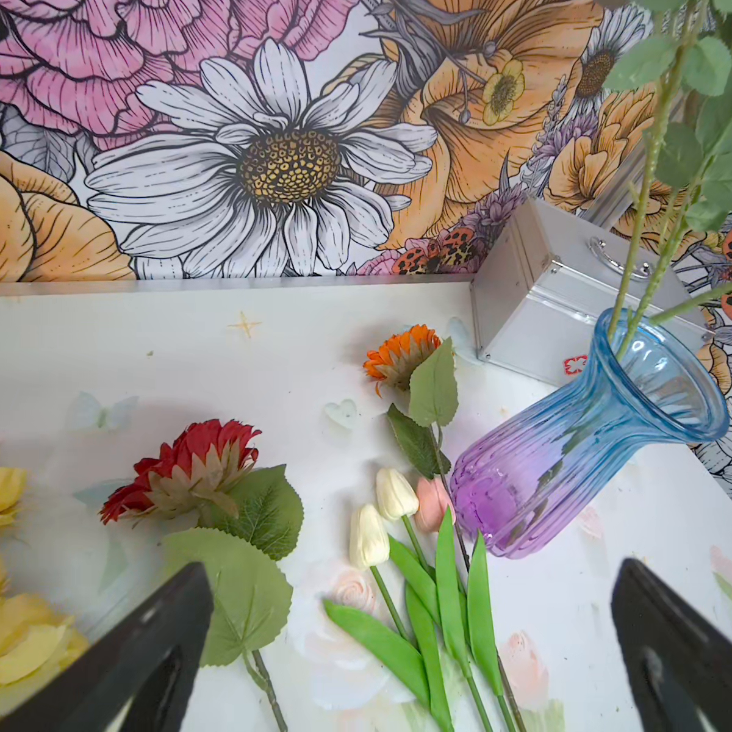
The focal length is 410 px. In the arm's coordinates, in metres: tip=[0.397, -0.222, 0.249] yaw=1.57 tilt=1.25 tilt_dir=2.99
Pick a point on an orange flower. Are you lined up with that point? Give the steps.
Orange flower: pixel (390, 364)
Spot straight below the gripper: (265, 698)
Gap right in the picture ≈ 0.058 m
Gap up in the picture ≈ 0.250 m
Picture right, in the arm's axes = (cos(yaw), sin(yaw)) = (cos(1.57), sin(1.57)) = (0.001, 1.000)
Picture up, in the arm's axes = (-sin(yaw), cos(yaw)) = (-1.000, 0.001)
Move = gap right * picture right + gap up * picture up = 0.058 * (0.001, 1.000) + 0.250 * (-1.000, 0.001) = (-0.250, 0.058) m
New position = tip + move = (0.397, -0.222) + (-0.250, 0.058) = (0.147, -0.164) m
Distance to move = sqrt((-0.250)^2 + 0.058^2) = 0.257 m
Lined up (within 0.02 m)? 0.257 >= 0.02, so no
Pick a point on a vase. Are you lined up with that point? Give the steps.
Vase: pixel (529, 476)
Spot straight below the gripper: (265, 698)
Gap right in the picture ≈ 0.164 m
Gap up in the picture ≈ 0.131 m
Picture right, in the arm's axes = (cos(yaw), sin(yaw)) = (cos(1.57), sin(1.57)) = (0.001, 1.000)
Picture up, in the arm's axes = (-sin(yaw), cos(yaw)) = (-1.000, 0.001)
Move = gap right * picture right + gap up * picture up = 0.164 * (0.001, 1.000) + 0.131 * (-1.000, 0.001) = (-0.131, 0.164) m
New position = tip + move = (0.397, -0.222) + (-0.131, 0.164) = (0.266, -0.058) m
Distance to move = sqrt((-0.131)^2 + 0.164^2) = 0.210 m
Lined up (within 0.02 m)? 0.210 >= 0.02, so no
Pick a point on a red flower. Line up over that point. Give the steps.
Red flower: pixel (207, 459)
Spot straight below the gripper: (265, 698)
Gap right in the picture ≈ -0.071 m
Gap up in the picture ≈ 0.109 m
Picture right, in the arm's axes = (cos(yaw), sin(yaw)) = (cos(1.57), sin(1.57)) = (0.001, 1.000)
Picture up, in the arm's axes = (-sin(yaw), cos(yaw)) = (-1.000, 0.001)
Move = gap right * picture right + gap up * picture up = -0.071 * (0.001, 1.000) + 0.109 * (-1.000, 0.001) = (-0.109, -0.071) m
New position = tip + move = (0.397, -0.222) + (-0.109, -0.071) = (0.288, -0.293) m
Distance to move = sqrt((-0.109)^2 + (-0.071)^2) = 0.130 m
Lined up to begin with (within 0.02 m)? 0.130 >= 0.02, so no
